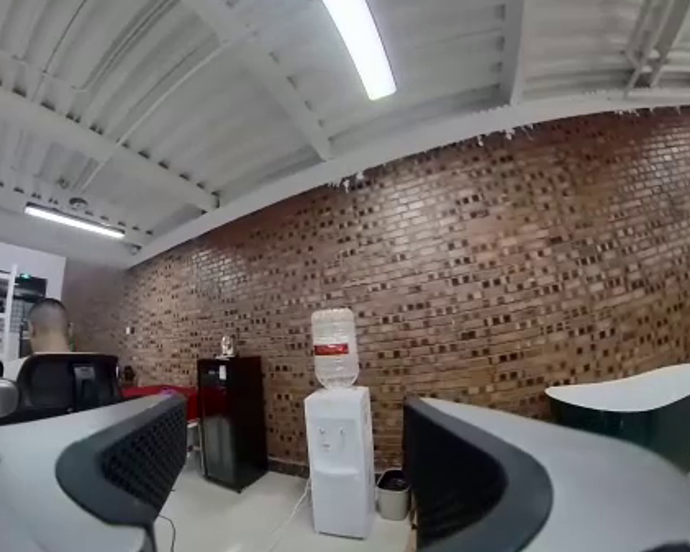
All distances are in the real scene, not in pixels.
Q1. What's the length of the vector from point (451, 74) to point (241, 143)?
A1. Looks like 6.3 feet.

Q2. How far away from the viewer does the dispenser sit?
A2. 3.6 feet.

